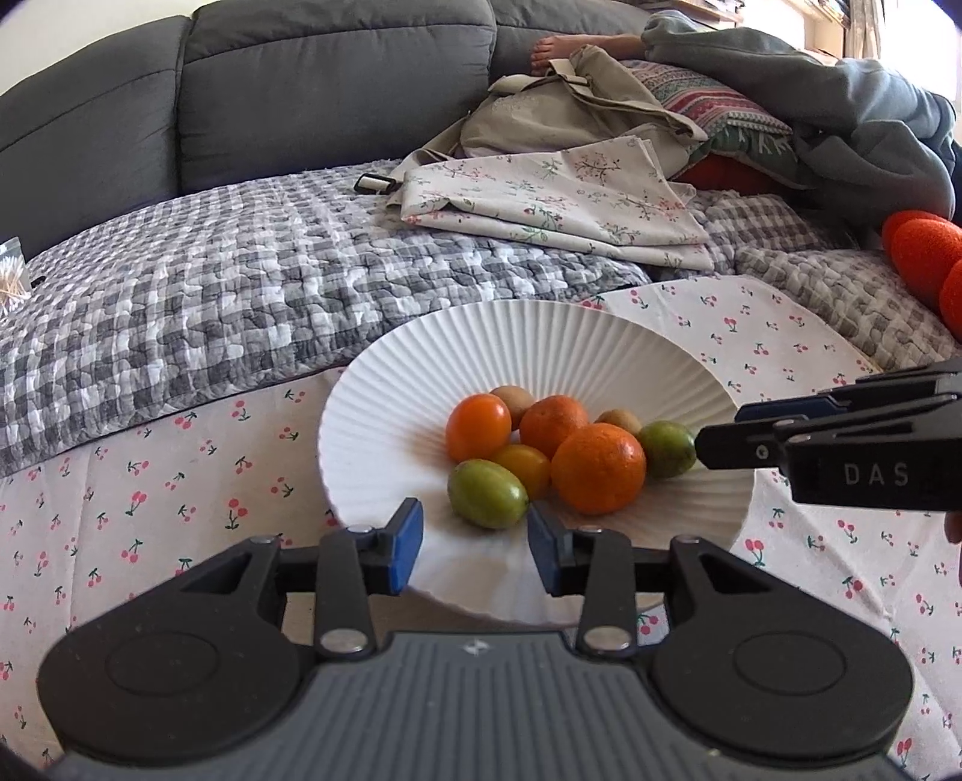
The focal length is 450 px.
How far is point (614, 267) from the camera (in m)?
0.35
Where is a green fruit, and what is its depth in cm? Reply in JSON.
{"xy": [487, 494], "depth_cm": 17.9}
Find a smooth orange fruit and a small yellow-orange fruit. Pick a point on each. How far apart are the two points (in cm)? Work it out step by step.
Smooth orange fruit: pixel (478, 427), depth ≈ 21.3 cm
Small yellow-orange fruit: pixel (526, 469), depth ≈ 20.1 cm
Offset across the image ≈ 2.9 cm
Depth offset = 21.3 - 20.1 = 1.2 cm
Distance = √(offset across the image² + depth offset²) = √(2.9² + 1.2²) = 3.1 cm
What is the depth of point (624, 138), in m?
0.46
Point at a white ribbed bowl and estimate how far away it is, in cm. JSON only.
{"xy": [542, 337], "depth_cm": 28.1}
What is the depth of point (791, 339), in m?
0.32
